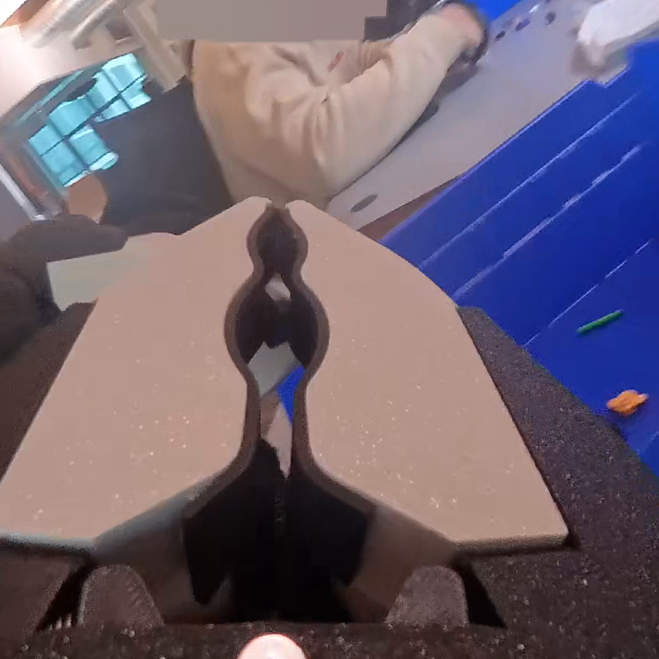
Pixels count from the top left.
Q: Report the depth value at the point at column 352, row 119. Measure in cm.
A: 76.9 cm
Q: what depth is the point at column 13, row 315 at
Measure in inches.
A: 8.1 in
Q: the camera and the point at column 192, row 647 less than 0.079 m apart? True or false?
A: True
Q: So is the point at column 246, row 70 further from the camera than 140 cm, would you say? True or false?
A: False
